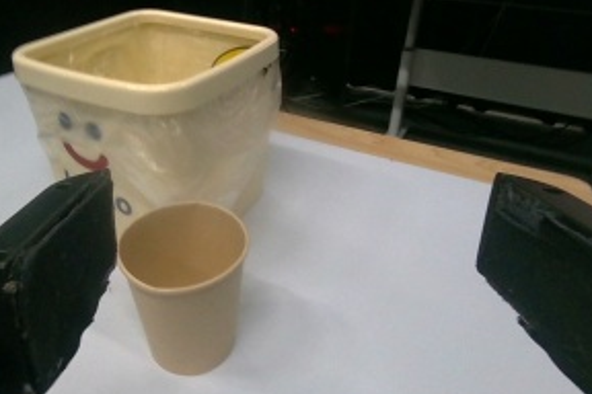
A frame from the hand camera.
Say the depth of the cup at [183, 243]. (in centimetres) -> The depth is 28.7 cm.
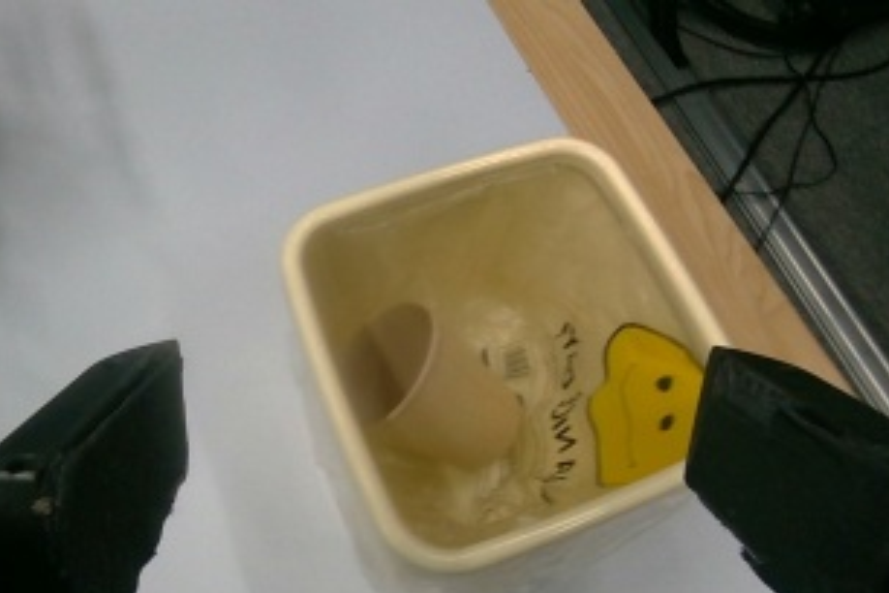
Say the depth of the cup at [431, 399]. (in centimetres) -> The depth is 29.9 cm.
